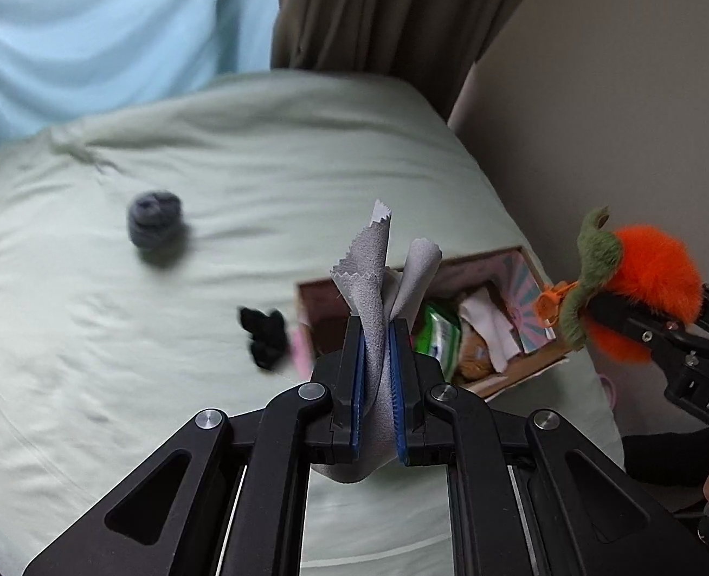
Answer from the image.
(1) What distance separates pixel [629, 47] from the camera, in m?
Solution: 0.331 meters
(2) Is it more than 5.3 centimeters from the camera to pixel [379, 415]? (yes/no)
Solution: Yes
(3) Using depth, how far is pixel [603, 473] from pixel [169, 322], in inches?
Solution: 18.1 inches
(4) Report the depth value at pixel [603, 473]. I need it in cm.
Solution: 4.9 centimeters
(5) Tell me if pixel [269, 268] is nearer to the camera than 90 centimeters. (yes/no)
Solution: Yes
